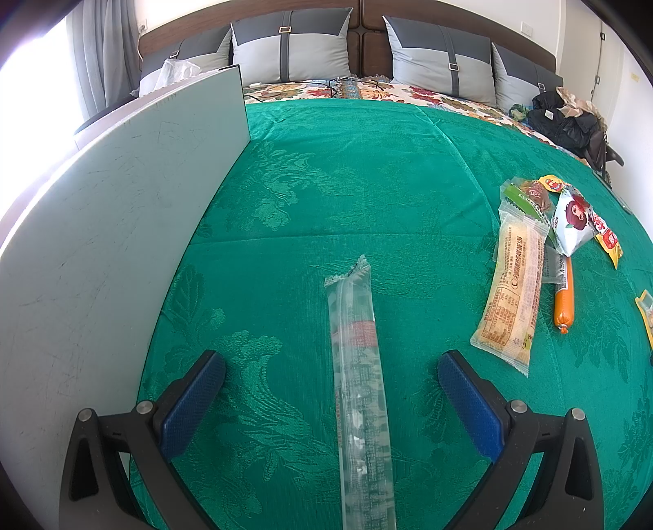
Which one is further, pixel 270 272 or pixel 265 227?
pixel 265 227

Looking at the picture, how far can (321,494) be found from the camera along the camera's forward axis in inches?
3.04

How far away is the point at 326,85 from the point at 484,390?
104.7cm

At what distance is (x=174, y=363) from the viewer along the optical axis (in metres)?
0.110

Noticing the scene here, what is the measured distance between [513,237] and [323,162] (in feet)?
0.575

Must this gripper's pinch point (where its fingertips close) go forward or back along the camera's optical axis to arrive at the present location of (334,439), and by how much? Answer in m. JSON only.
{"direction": "back", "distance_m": 0.038}

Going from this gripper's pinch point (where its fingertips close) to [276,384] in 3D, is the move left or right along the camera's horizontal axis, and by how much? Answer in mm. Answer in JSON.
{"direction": "left", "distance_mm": 24}

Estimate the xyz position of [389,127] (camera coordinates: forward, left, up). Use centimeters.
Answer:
(28.2, -8.1, 20.4)

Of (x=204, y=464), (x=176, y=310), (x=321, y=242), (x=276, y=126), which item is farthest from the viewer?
(x=276, y=126)

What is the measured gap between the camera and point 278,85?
0.802 m

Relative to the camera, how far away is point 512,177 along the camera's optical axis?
0.731 ft

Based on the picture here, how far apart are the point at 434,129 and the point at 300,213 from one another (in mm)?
267

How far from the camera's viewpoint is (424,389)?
104 millimetres

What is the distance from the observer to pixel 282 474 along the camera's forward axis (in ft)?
0.269

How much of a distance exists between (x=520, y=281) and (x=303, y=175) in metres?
0.186

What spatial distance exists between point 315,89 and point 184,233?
858mm

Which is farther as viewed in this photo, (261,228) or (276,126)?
(276,126)

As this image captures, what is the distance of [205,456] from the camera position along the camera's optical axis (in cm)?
8.4

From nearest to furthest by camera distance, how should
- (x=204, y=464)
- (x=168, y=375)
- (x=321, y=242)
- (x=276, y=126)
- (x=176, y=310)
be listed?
(x=204, y=464), (x=168, y=375), (x=176, y=310), (x=321, y=242), (x=276, y=126)

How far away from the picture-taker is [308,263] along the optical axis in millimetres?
147

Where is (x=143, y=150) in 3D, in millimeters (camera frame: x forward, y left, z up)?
(96, 102, 72)

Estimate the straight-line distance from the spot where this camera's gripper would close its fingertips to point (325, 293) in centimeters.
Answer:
2.8

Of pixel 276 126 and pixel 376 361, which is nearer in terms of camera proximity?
pixel 376 361

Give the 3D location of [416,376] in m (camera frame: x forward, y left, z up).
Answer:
(0.108, -0.042, -0.046)

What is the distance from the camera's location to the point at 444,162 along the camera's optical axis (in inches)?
8.93

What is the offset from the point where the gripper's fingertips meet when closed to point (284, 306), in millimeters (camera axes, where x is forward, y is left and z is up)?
(1, 23, 21)

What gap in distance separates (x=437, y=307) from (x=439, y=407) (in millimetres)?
55
